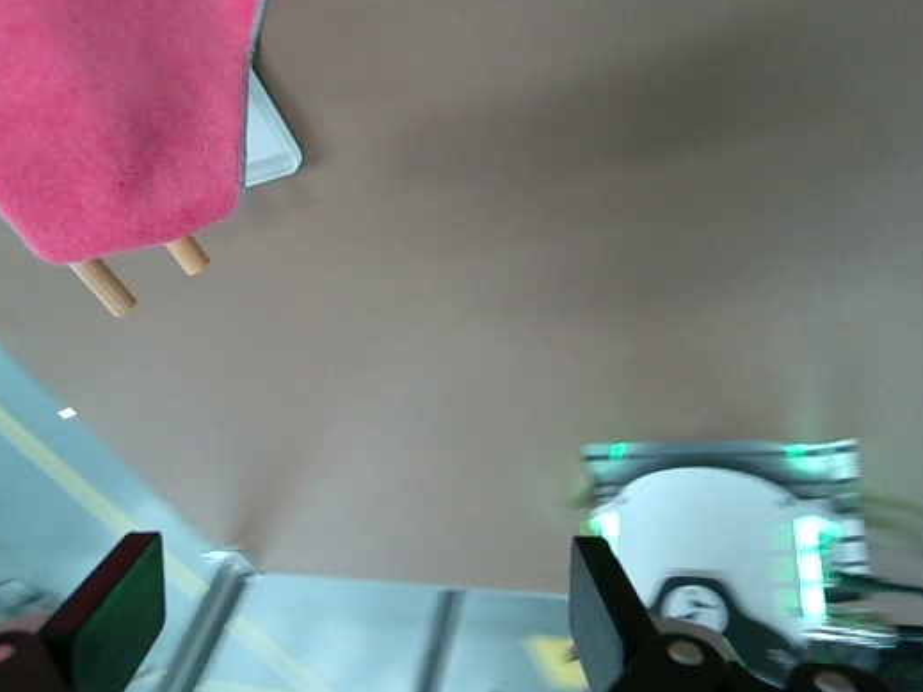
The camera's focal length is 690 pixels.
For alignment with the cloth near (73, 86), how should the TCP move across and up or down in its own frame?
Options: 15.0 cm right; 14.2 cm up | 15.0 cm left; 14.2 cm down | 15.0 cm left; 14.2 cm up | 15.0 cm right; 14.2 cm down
15.0 cm left; 14.2 cm up
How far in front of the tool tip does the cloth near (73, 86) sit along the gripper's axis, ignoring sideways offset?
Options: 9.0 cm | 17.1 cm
17.1 cm
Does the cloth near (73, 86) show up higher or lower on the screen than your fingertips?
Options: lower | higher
higher
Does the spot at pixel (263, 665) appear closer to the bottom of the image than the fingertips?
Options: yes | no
yes
